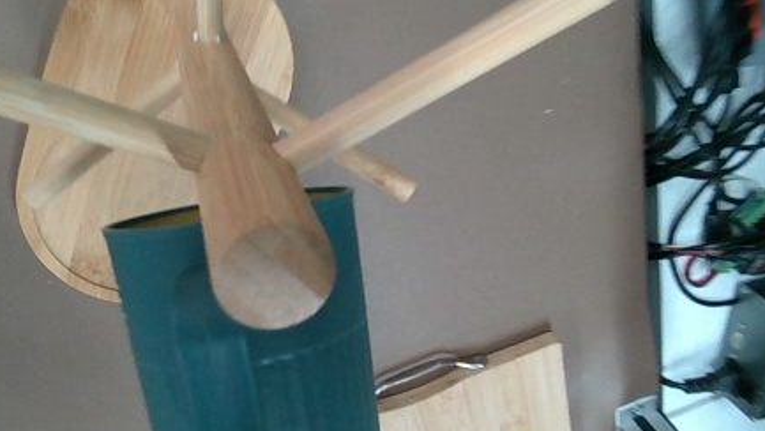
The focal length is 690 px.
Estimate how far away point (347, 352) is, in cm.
19.4
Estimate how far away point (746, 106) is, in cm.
47.2
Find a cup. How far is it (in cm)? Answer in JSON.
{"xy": [264, 415], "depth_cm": 17.5}
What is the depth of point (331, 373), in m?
0.189
